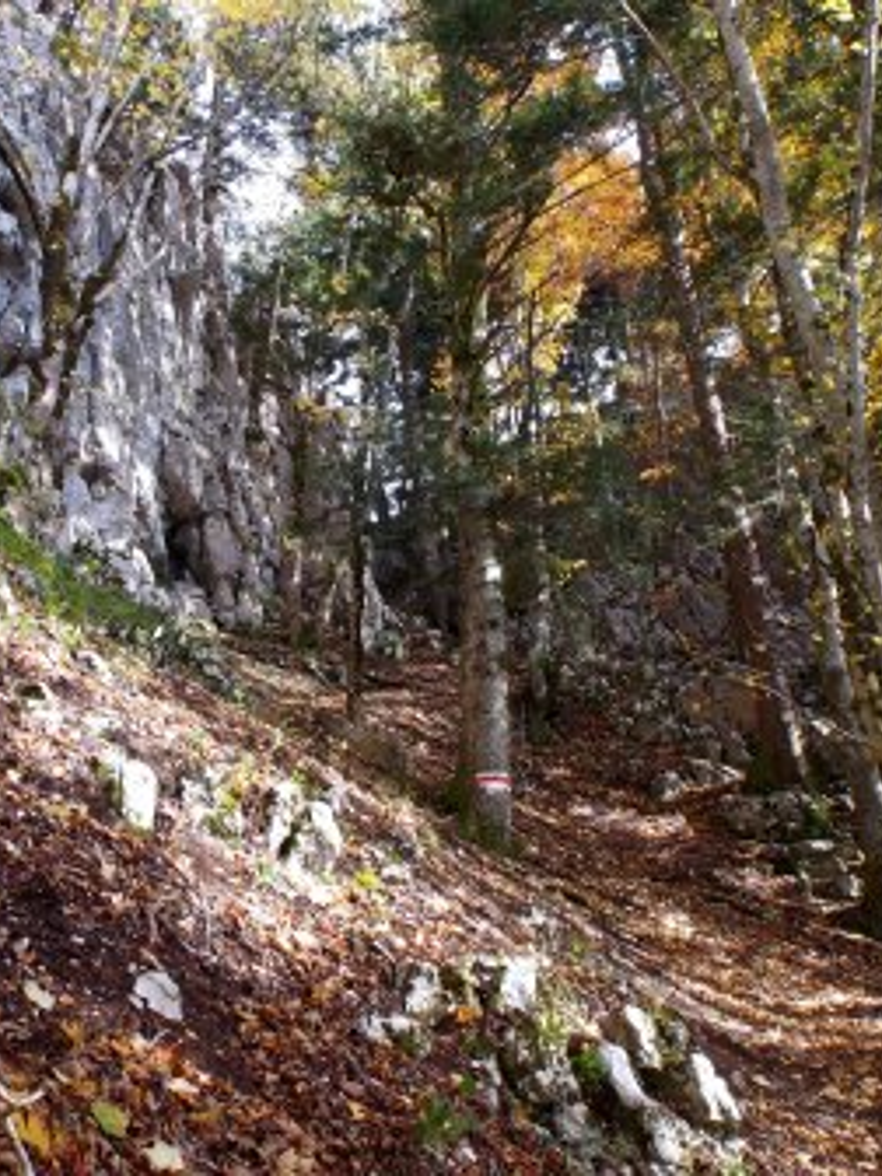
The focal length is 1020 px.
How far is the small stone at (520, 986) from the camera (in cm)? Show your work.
Opposite edges: (518, 955), (518, 1011)
Actual size ≈ 31.5 cm
Apparent size = 1011 - 955 = 56 px
Distance from the camera = focal length * actual size / apparent size = 1020 * 31.5 / 56 = 573.8 cm
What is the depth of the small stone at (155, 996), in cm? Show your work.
Opposite edges: (162, 971), (162, 1018)
Actual size ≈ 19.2 cm
Apparent size = 1018 - 971 = 47 px
Distance from the camera = focal length * actual size / apparent size = 1020 * 19.2 / 47 = 416.7 cm
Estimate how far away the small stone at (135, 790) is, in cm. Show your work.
Opposite edges: (138, 759), (138, 828)
Actual size ≈ 37.3 cm
Apparent size = 828 - 759 = 69 px
Distance from the camera = focal length * actual size / apparent size = 1020 * 37.3 / 69 = 551.4 cm
